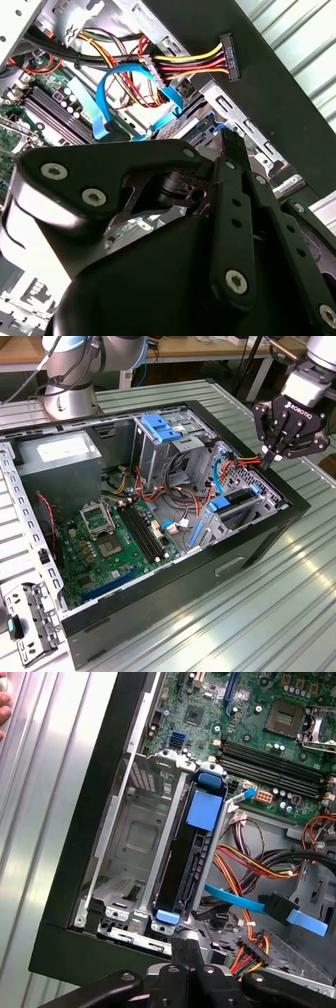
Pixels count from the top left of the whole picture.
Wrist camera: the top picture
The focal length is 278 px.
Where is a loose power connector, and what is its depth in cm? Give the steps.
Location: (227, 57)
Endpoints: (225, 33), (235, 80)
Apparent size = √((235 - 225)² + (80 - 33)²) = 48 px
Real size ≈ 2.4 cm
Distance from the camera = focal length × real size / apparent size = 278 × 2.4 / 48 = 13.9 cm
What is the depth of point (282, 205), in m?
0.12
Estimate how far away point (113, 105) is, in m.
0.34
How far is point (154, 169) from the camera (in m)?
0.10
